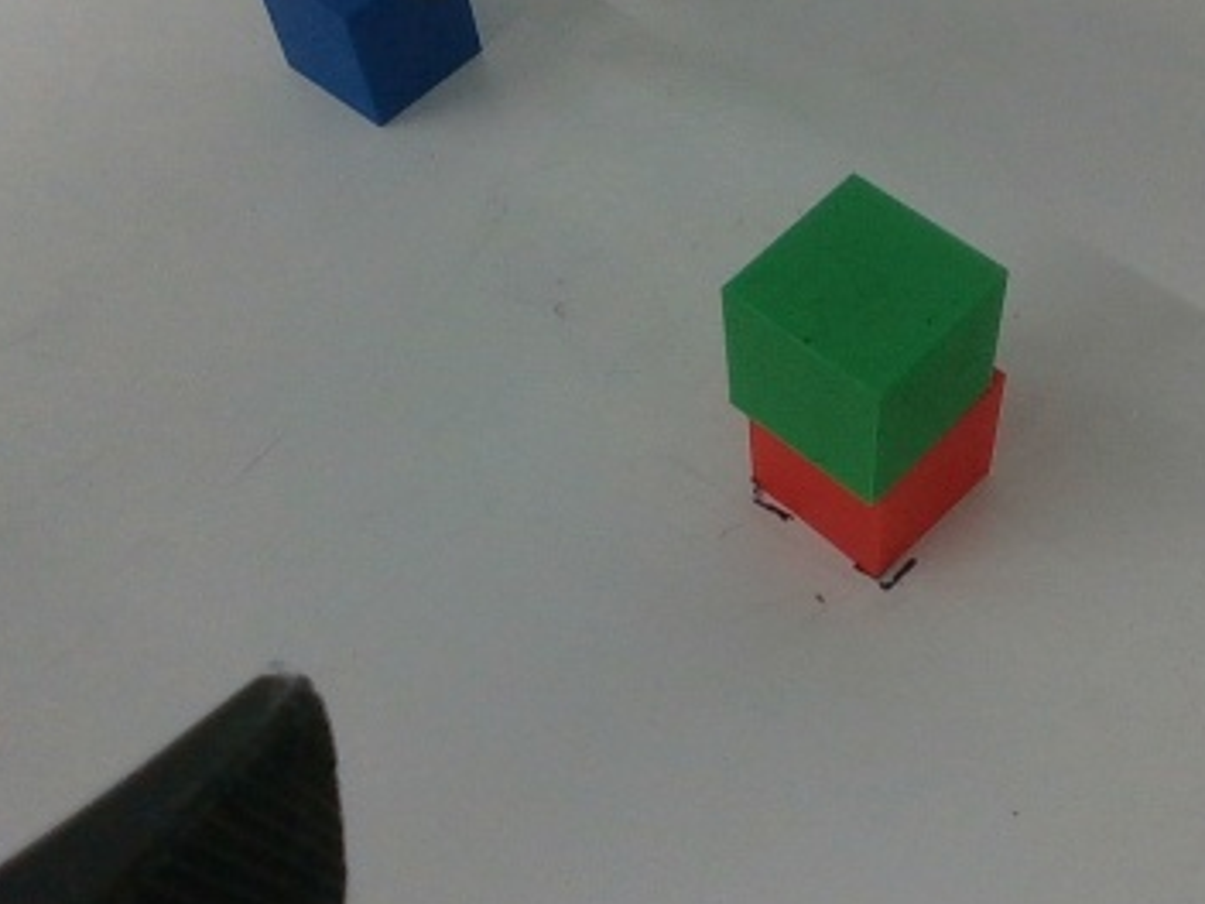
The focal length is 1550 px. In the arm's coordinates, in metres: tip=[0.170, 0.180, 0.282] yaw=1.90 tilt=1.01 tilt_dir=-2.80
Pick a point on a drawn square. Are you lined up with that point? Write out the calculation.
Drawn square: pixel (864, 553)
Spot straight below the gripper: below the image
Gap right in the image ≈ 0.026 m
Gap up in the image ≈ 0.180 m
Image right, in the arm's axes = (cos(yaw), sin(yaw)) = (cos(1.90), sin(1.90)) = (-0.323, 0.946)
Image up, in the arm's axes = (-sin(yaw), cos(yaw)) = (-0.946, -0.323)
Move = gap right * image right + gap up * image up = 0.026 * (-0.323, 0.946) + 0.180 * (-0.946, -0.323) = (-0.179, -0.034) m
New position = tip + move = (0.170, 0.180) + (-0.179, -0.034) = (-0.009, 0.146) m
Distance to move = sqrt((-0.179)^2 + (-0.034)^2) = 0.182 m
Lined up (within 0.02 m)? 0.182 >= 0.02, so no
